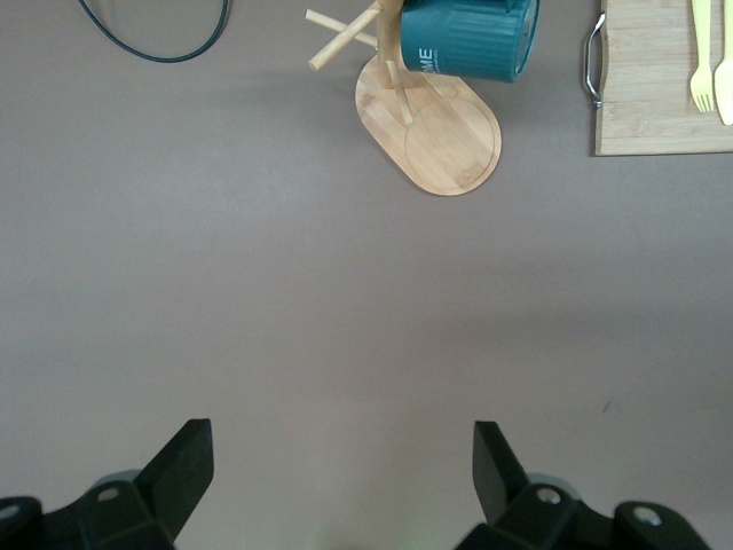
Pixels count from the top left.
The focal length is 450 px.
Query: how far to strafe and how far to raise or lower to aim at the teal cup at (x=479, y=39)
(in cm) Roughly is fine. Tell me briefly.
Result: Move the gripper 10 centimetres right and 24 centimetres up.
